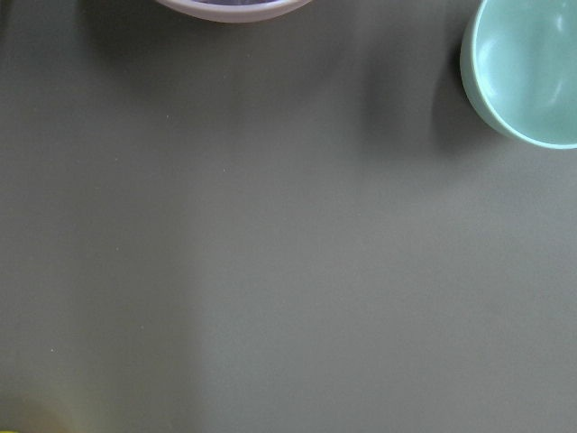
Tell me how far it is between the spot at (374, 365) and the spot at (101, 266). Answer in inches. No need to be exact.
~9 inches.
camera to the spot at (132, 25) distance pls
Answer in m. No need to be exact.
~0.30 meters.
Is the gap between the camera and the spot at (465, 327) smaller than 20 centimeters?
Nope.
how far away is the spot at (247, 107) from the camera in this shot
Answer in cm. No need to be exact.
~31 centimeters.
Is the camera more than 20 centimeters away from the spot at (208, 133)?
Yep.
